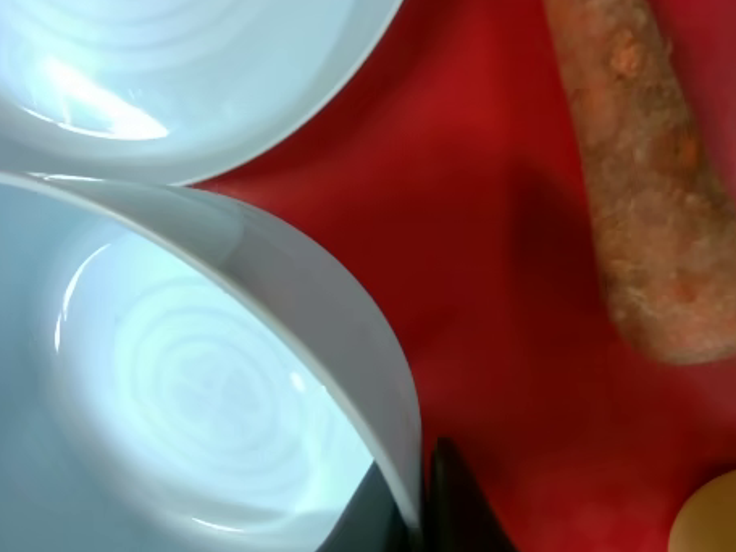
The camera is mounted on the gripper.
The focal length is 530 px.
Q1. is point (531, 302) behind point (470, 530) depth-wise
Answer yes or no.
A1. yes

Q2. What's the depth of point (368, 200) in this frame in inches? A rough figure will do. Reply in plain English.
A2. Looks like 6 inches.

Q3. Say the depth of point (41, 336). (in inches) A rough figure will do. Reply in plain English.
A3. Somewhere near 5 inches.

